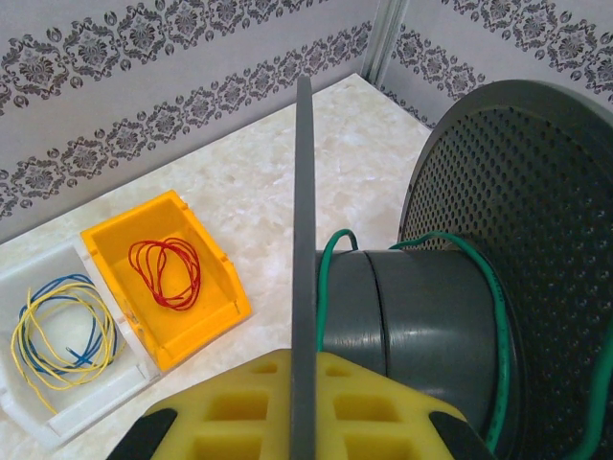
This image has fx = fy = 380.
Depth reading at the spot at <493, 339>?

11.6 cm or so.

Depth of the spot at <223, 248> from the viewer?

Roughly 53.1 cm from the viewpoint.

distance from camera to the spot at <251, 397>?

7.3 cm or so.

Which is further into the scene, the spot at <498, 404> or the spot at <204, 93>?

The spot at <204, 93> is further.

Estimate the distance from the camera to the spot at <333, 161>.

64.0 cm or so.

The spot at <590, 56> — depth?

The camera is 51.1 cm from the spot at <590, 56>.

How far is the spot at <333, 161> to the spot at <204, 93>?

Around 23.2 cm.

